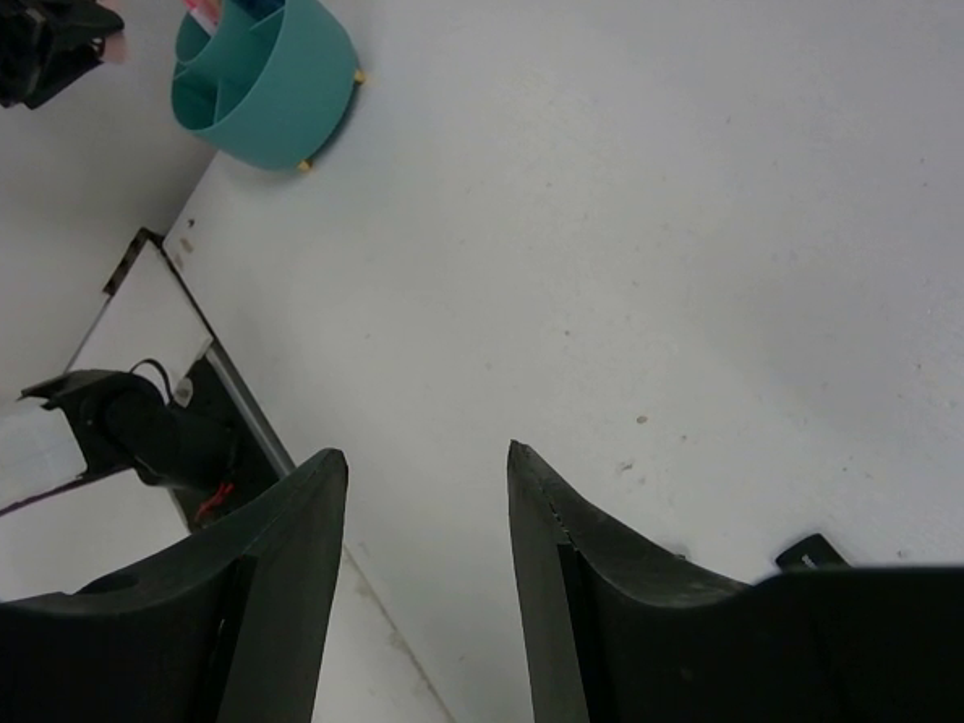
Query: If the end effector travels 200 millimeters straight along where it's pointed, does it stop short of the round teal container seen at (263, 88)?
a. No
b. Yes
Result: b
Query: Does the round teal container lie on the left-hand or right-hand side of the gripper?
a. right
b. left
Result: b
